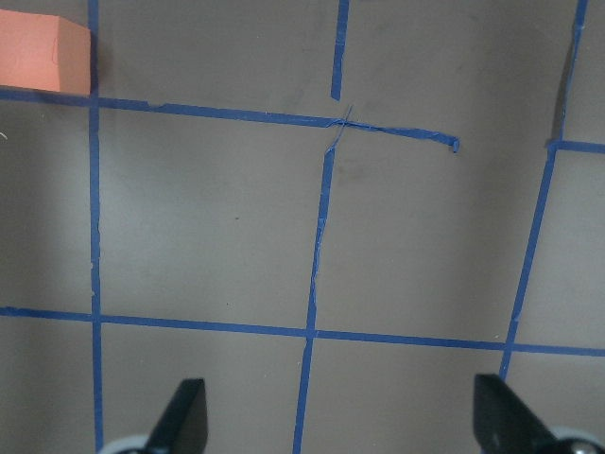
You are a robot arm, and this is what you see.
The in-plane displacement between the gripper axis and the orange block amounts to 24 cm to the left and 19 cm up.
The approach depth from the fingertips to the orange block is about 24 cm.
